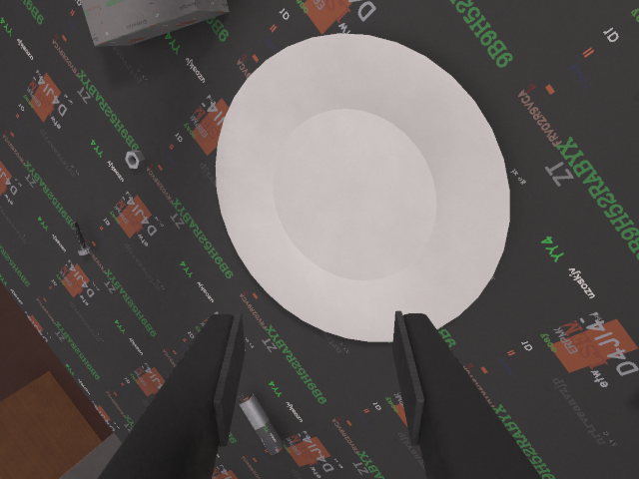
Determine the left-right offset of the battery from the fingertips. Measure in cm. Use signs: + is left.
5.9
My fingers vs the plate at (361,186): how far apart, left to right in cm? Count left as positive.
-3.4
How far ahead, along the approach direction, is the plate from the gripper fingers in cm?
24.8
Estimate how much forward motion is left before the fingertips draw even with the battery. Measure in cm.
26.3
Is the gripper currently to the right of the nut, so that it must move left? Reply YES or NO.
YES
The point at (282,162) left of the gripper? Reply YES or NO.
YES
